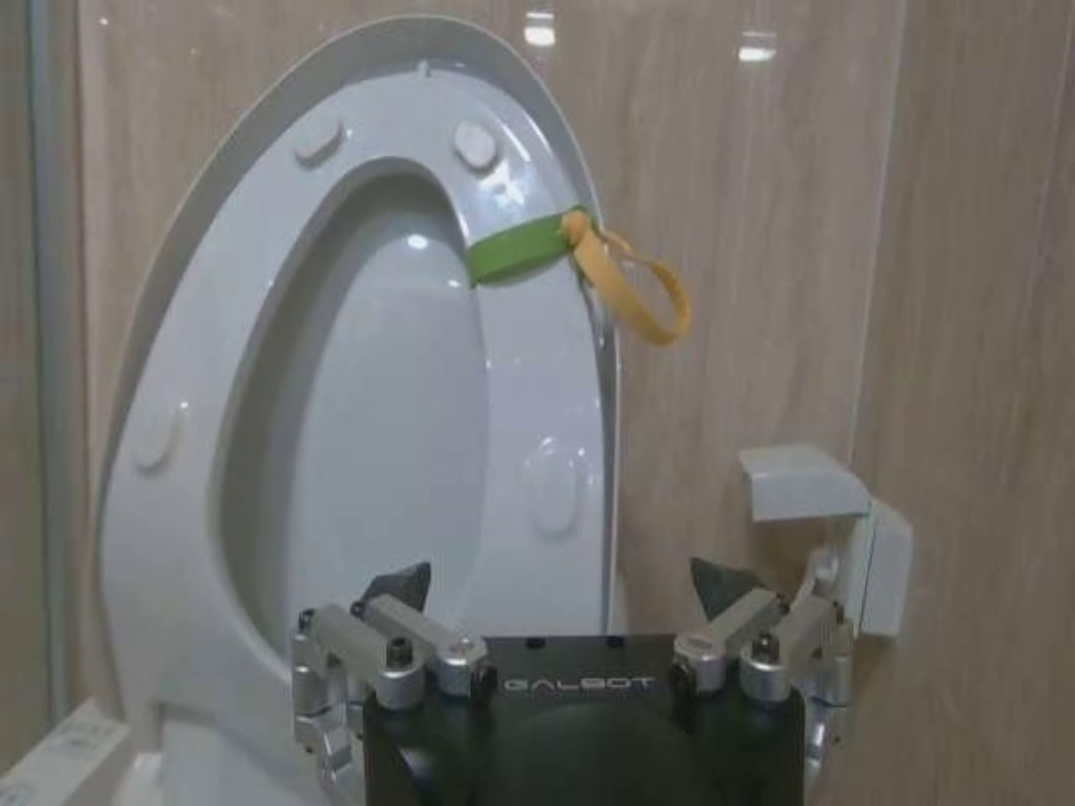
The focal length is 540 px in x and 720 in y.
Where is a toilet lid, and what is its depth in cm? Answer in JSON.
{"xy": [345, 415], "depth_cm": 43.8}
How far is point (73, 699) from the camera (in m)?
0.820
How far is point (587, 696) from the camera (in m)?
0.125
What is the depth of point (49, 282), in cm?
74.4
